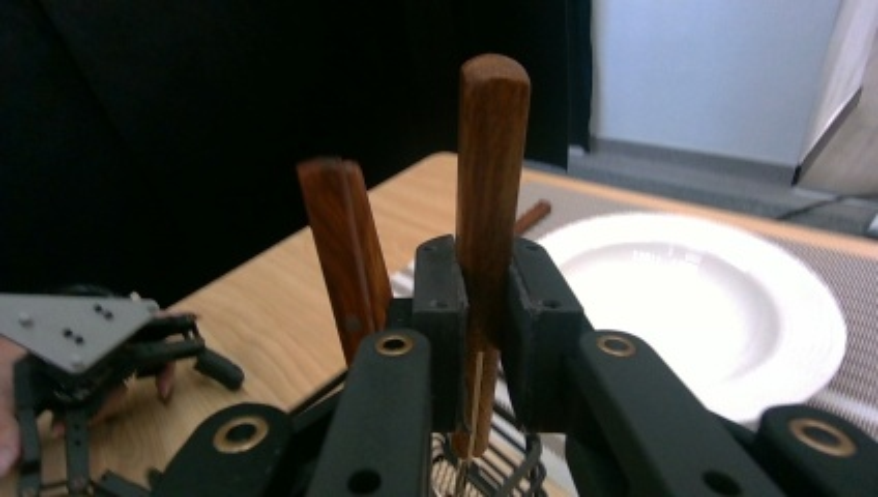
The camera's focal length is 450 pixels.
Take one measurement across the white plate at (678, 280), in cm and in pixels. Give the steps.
Physical size ≈ 20.2 cm
Opposite edges: (593, 218), (823, 385)
Size in pixels = √((823 - 593)² + (385 - 218)²) = 284 px
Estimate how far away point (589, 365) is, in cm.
6.6
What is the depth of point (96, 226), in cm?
97.0
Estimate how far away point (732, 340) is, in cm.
30.5
